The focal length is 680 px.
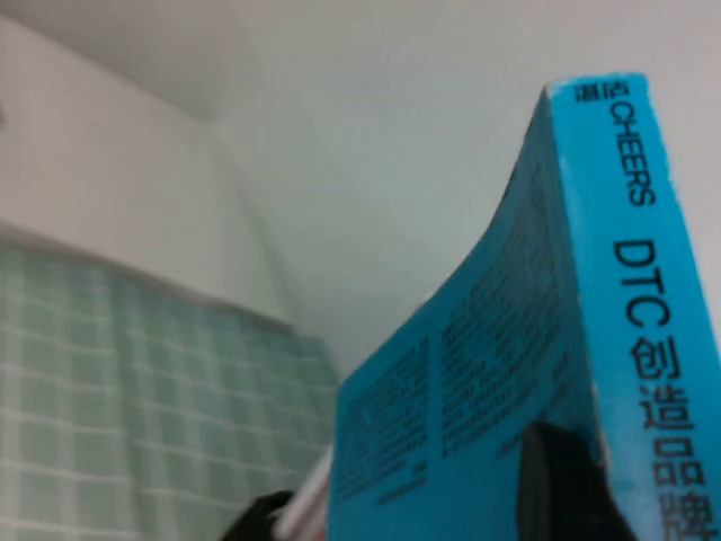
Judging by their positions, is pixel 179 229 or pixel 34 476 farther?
pixel 179 229

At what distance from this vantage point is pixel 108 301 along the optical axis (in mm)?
679

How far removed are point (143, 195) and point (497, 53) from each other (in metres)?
0.43

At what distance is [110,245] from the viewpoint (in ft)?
2.41

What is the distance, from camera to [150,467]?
0.55 metres

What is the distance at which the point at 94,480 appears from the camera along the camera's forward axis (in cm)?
50.2

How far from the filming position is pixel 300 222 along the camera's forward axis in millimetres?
863

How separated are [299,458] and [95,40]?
0.62 meters

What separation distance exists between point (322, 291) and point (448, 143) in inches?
10.62

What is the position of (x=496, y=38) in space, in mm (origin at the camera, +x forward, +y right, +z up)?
(627, 132, 219)

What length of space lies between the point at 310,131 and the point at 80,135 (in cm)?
26.7

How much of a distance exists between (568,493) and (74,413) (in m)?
0.52

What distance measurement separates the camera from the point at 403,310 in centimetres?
77.2

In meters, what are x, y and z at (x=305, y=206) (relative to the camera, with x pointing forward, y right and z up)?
(0.851, -0.057, 0.089)

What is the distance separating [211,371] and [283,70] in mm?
376

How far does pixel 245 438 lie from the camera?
649 millimetres

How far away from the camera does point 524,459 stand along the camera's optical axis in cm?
10.9

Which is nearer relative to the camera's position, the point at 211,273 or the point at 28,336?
the point at 28,336

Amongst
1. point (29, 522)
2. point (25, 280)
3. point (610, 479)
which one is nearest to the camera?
point (610, 479)

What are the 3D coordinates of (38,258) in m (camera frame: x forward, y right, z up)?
(0.665, -0.303, 0.019)

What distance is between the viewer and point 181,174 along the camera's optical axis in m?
0.88

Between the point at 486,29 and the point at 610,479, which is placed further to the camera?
the point at 486,29

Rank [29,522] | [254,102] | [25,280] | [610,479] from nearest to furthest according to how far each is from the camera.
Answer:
[610,479], [29,522], [25,280], [254,102]
